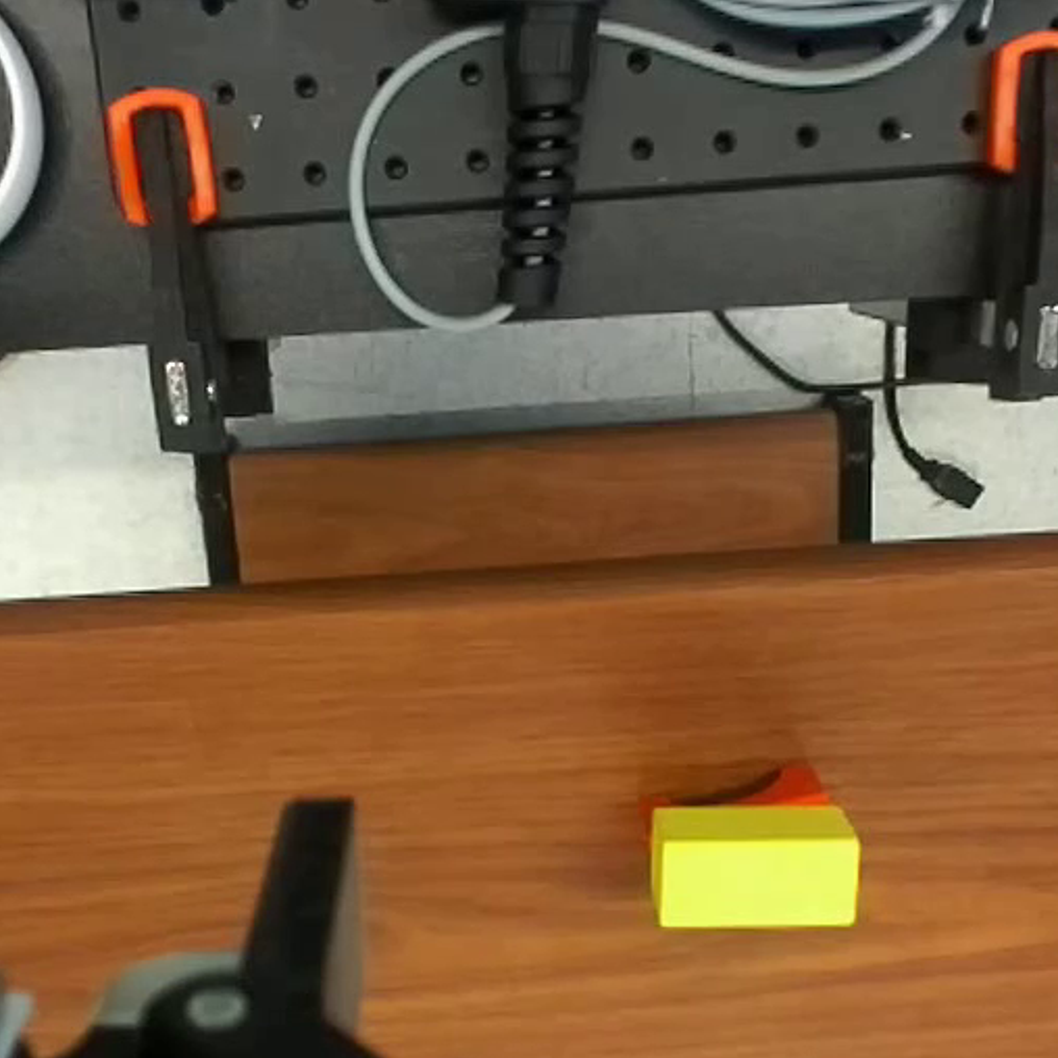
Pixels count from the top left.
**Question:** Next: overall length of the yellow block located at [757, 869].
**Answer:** 6.2 cm

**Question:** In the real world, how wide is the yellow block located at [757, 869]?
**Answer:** 3.8 cm

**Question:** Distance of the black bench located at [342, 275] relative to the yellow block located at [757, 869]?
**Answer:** 23.4 cm

